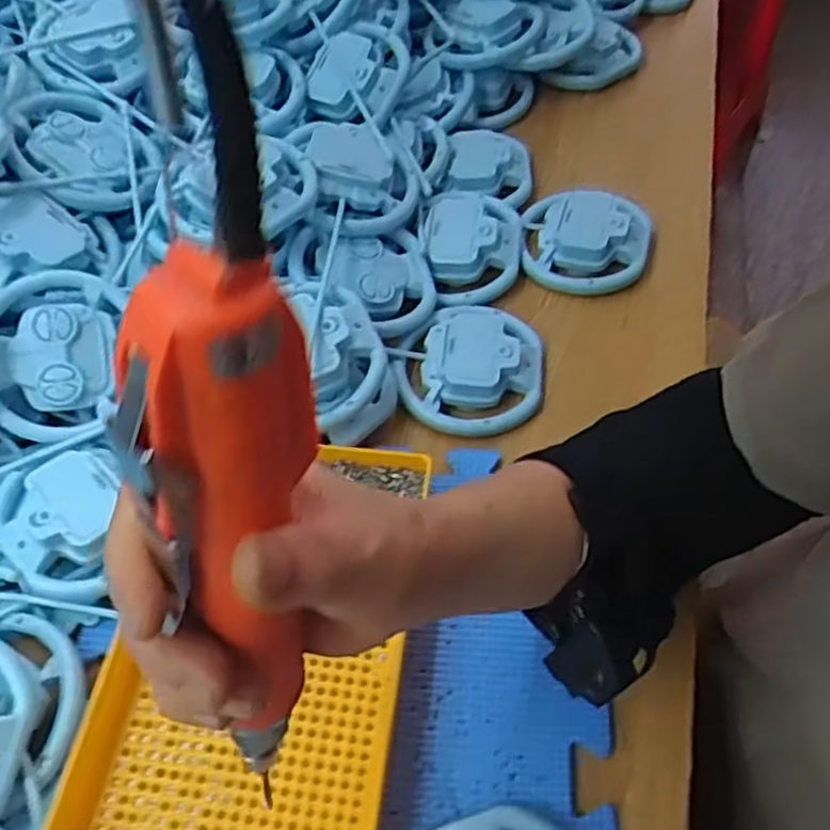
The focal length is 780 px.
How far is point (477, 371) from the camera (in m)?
0.503
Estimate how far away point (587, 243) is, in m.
0.565
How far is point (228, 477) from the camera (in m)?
0.195
